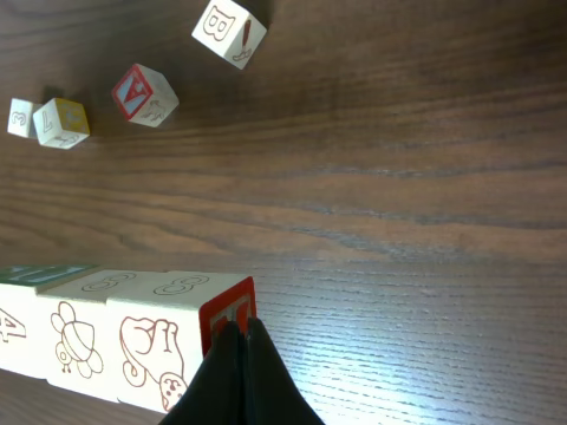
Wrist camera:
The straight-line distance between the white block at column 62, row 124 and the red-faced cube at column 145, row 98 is 8.9cm.
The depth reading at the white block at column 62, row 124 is 30.6cm.
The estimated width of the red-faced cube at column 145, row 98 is 4.0cm.
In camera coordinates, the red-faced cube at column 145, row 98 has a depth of 26.3cm.
